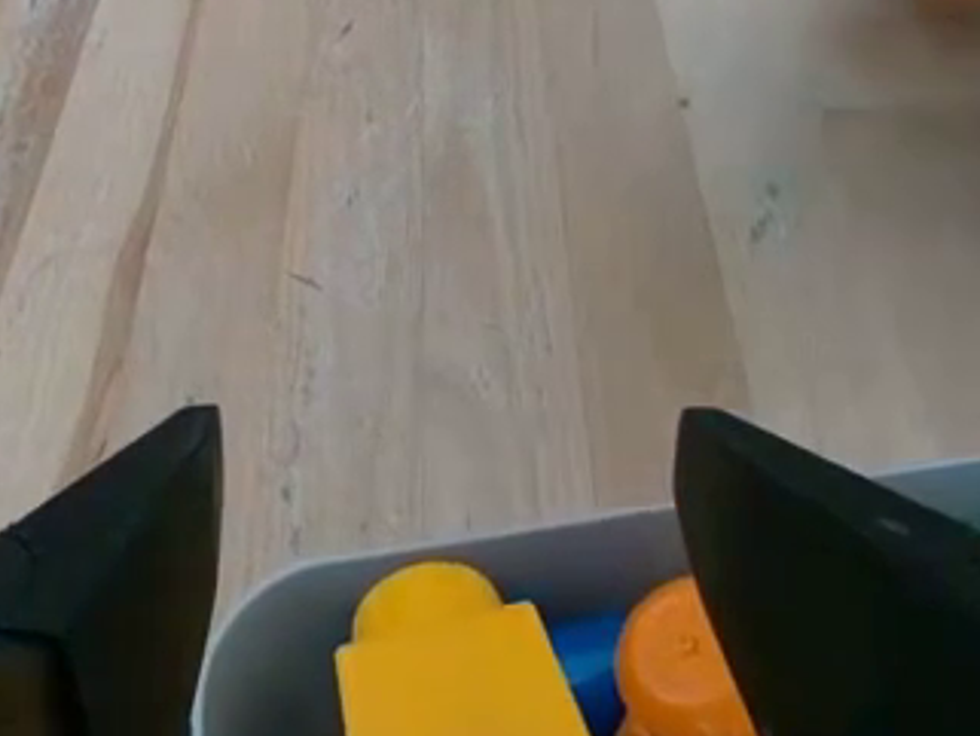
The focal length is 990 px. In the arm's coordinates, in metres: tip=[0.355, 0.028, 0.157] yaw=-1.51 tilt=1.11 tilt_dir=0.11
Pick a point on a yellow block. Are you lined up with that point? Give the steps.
Yellow block: at (444, 673)
Spot straight below the gripper: (468, 634)
Gap right in the picture ≈ -0.003 m
Gap up in the picture ≈ -0.006 m
Picture right, in the arm's axes = (cos(yaw), sin(yaw)) = (cos(-1.51), sin(-1.51)) = (0.061, -0.998)
Picture up, in the arm's axes = (-sin(yaw), cos(yaw)) = (0.998, 0.061)
Move = gap right × picture right + gap up × picture up = -0.003 × (0.061, -0.998) + (-0.006) × (0.998, 0.061) = (-0.006, 0.003) m
Goal = tip + move = (0.355, 0.028) + (-0.006, 0.003) = (0.349, 0.031) m
Distance to move = √((-0.006)² + 0.003²) = 0.007 m
Lined up (within 0.02 m)? 0.007 < 0.02, so yes
